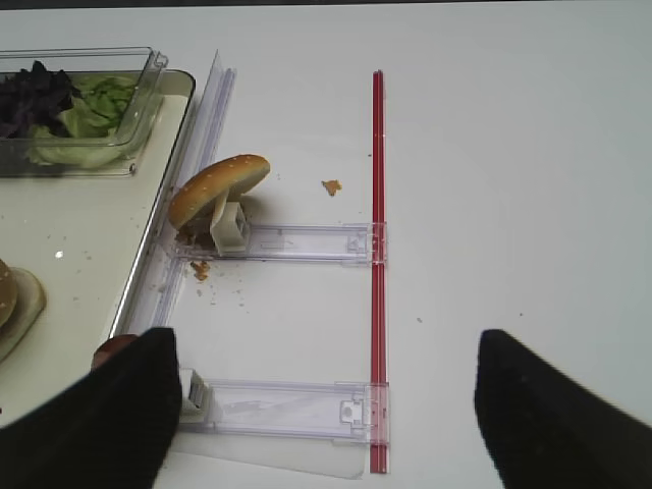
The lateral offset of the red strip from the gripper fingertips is 3.7 cm right.
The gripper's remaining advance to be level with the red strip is 19.1 cm.
